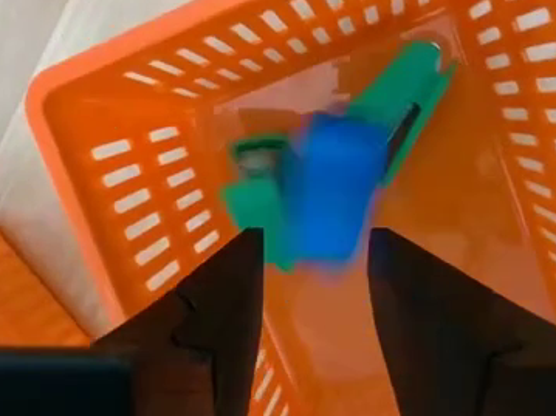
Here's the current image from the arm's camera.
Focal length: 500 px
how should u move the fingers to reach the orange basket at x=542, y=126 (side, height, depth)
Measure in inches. I'd say 2.2 inches right, 0.9 inches up and 0.7 inches forward.
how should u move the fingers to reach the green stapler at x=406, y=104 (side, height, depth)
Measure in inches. I'd say 1.0 inches right, 1.0 inches up and 1.3 inches forward.
